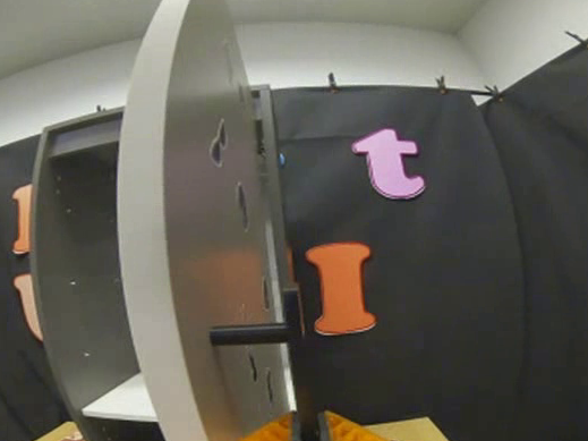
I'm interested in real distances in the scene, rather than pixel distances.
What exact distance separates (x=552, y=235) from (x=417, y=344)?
0.577 meters

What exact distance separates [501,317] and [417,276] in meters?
0.328

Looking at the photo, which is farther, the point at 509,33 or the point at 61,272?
the point at 509,33

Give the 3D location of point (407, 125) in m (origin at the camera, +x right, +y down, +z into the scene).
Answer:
(0.364, -0.364, 1.115)

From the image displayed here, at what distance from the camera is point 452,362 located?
0.962 meters

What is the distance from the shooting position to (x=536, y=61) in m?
1.368

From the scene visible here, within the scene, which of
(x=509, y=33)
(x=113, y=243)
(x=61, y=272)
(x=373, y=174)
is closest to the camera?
(x=61, y=272)

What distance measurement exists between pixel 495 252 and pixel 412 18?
6.013ft

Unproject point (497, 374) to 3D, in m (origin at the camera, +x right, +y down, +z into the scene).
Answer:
(0.667, 0.537, 0.934)

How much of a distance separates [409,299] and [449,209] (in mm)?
341

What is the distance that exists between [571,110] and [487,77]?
119.8 cm

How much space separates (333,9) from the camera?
1.864m

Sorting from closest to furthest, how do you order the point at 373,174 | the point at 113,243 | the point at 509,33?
the point at 113,243 < the point at 373,174 < the point at 509,33

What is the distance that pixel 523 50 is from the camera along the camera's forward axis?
1.433 meters

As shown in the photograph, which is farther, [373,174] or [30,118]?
[30,118]

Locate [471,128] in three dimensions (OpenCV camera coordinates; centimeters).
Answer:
(60.0, -37.9, 110.7)

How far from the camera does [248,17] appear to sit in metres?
1.912

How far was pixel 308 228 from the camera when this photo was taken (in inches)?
41.86

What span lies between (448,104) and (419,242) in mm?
572

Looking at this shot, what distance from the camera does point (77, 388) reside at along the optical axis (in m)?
0.508

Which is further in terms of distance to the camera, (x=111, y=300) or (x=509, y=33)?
(x=509, y=33)

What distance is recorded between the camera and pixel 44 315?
1.528ft

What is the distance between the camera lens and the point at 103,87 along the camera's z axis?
1.806 meters
